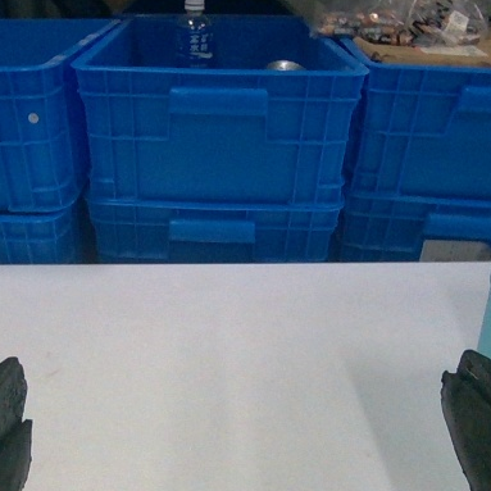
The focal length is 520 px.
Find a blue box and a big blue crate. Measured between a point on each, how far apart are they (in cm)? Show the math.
Blue box: pixel (442, 131), depth: about 60.4 cm
Big blue crate: pixel (231, 132), depth: about 57.5 cm
Offset across the image: about 24.9 cm
Depth offset = 60.4 - 57.5 = 2.9 cm
Straight-line distance = sqrt(offset across the image^2 + depth offset^2) = sqrt(24.9^2 + 2.9^2) = 25.1 cm
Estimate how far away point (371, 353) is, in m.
0.473
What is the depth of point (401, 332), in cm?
49.9
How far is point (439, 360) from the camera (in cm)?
46.3
